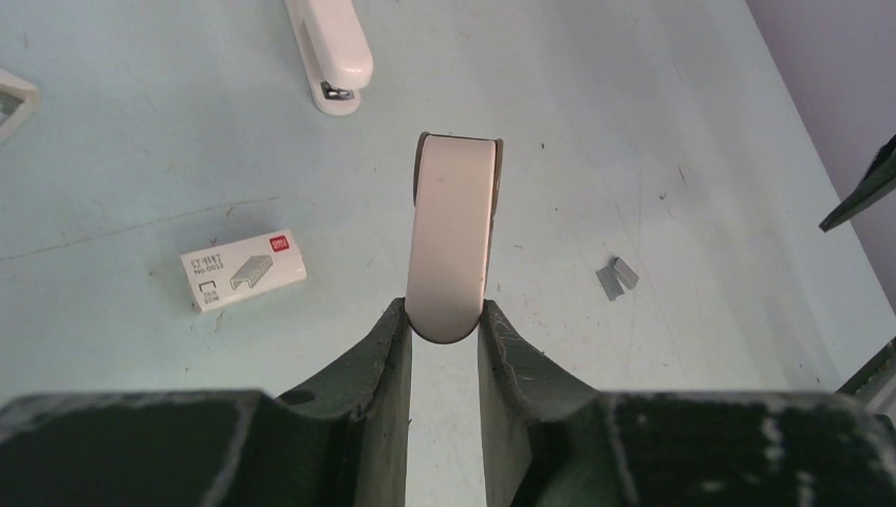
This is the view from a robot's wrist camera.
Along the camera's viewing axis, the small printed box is 22.6 cm out.
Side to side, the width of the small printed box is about 2.8 cm.
